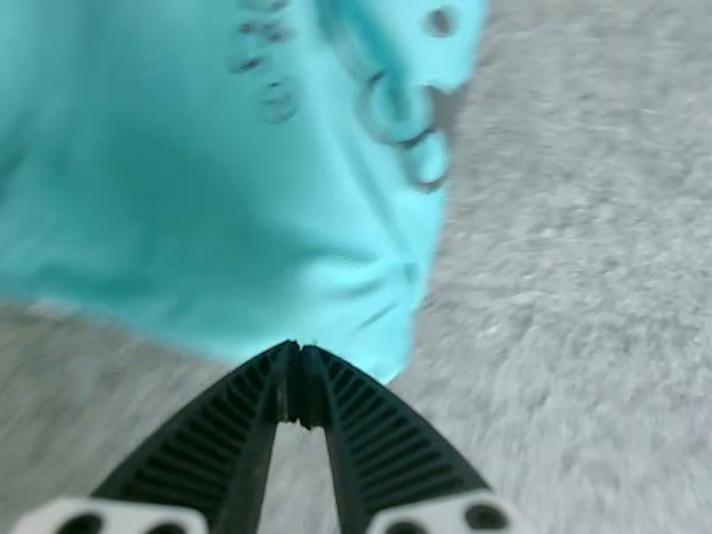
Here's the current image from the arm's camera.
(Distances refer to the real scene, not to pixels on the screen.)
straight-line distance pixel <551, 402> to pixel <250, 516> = 13.8 cm
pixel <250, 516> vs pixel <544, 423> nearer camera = pixel <250, 516>
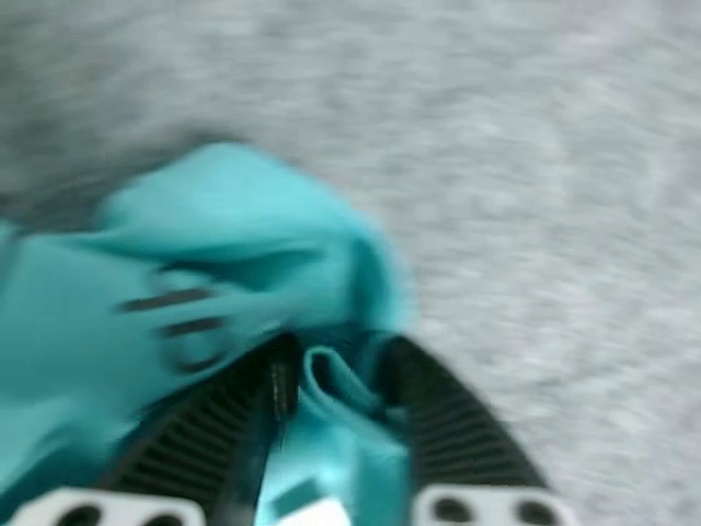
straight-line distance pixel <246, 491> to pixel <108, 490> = 2.6 cm
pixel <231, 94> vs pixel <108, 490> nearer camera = pixel <108, 490>
